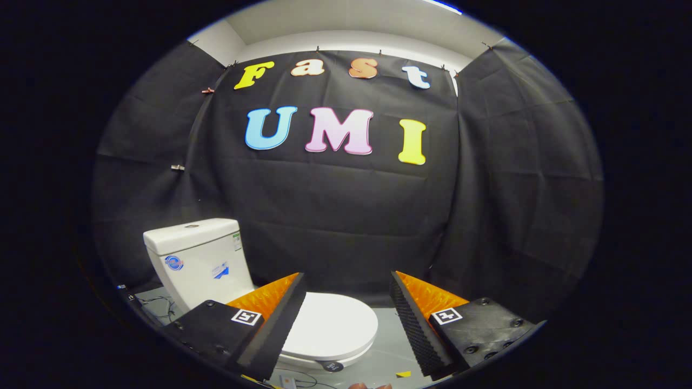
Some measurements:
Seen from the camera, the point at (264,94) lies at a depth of 86.0 centimetres.
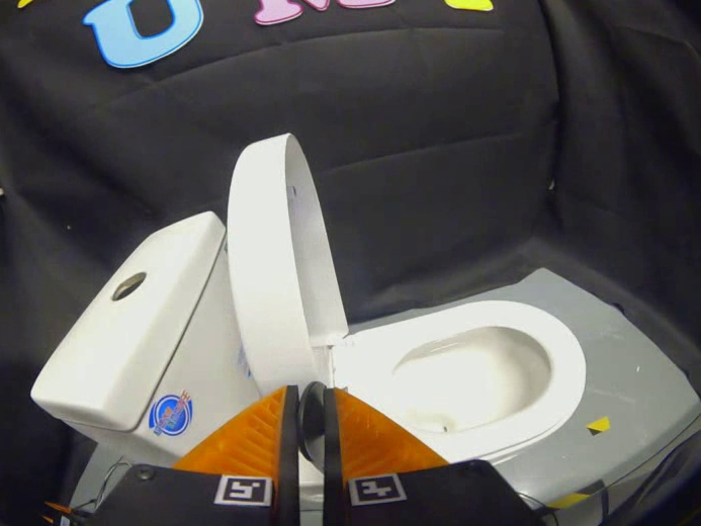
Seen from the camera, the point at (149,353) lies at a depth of 21.5 centimetres.
